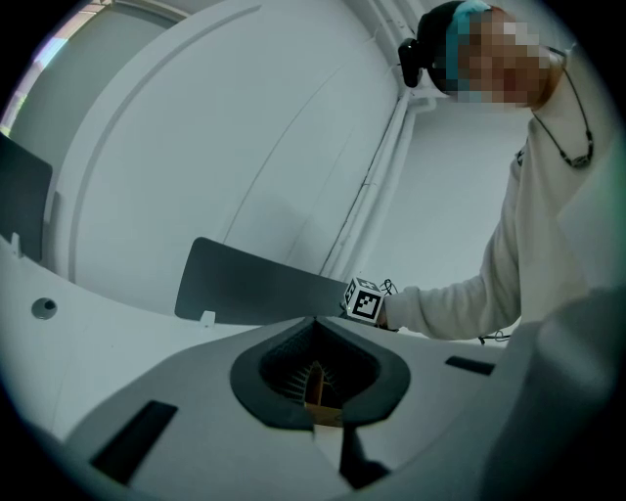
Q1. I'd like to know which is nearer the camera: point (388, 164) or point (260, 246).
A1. Point (260, 246)

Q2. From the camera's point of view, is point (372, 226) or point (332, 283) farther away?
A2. Point (372, 226)

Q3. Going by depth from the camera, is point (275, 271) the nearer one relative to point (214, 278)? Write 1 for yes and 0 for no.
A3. 0

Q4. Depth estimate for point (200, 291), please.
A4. 322 mm

